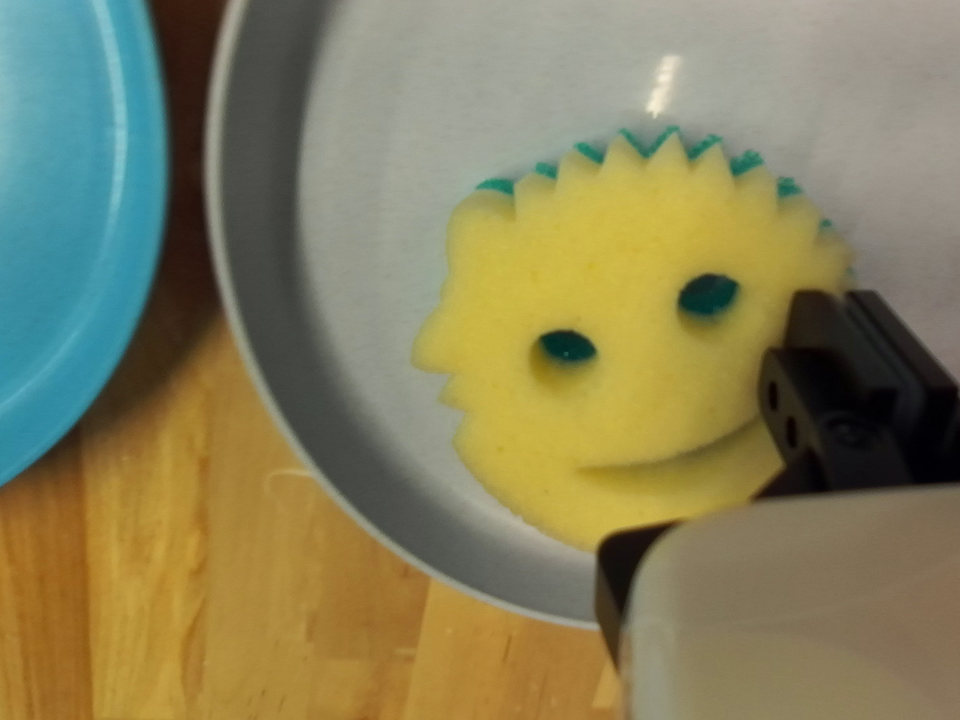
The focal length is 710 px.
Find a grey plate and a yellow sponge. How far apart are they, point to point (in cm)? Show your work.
Grey plate: pixel (360, 200), depth ~ 18.0 cm
Yellow sponge: pixel (635, 399), depth ~ 16.2 cm
Difference across the image ~ 8.4 cm
Depth difference = 18.0 - 16.2 = 1.8 cm
Distance = sqrt(difference across the image**2 + depth difference**2) = sqrt(8.4**2 + 1.8**2) = 8.6 cm
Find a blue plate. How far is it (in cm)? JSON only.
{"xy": [21, 267], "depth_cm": 17.5}
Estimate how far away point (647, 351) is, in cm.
15.8
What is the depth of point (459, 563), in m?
0.213
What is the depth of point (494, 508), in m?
0.225
